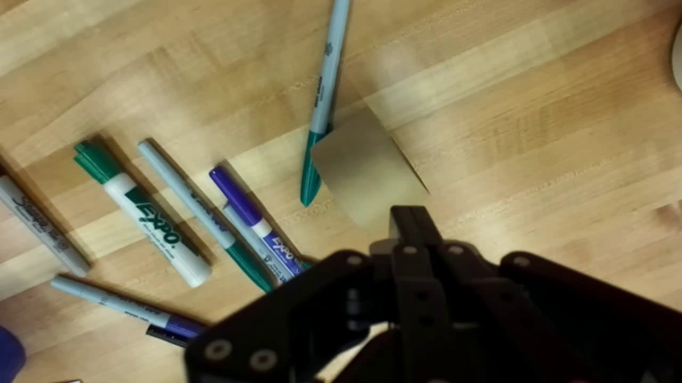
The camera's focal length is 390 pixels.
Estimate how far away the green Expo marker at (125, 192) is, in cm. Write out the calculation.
Real span ≈ 12.0 cm
Edges: (80, 143), (205, 280)
Span in the image = √((205 - 80)² + (280 - 143)²) = 185 px
Depth = focal length × real span / span in the image = 390 × 12.0 / 185 = 25.3 cm
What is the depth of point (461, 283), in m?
0.107
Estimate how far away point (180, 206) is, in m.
0.277
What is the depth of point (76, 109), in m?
0.252
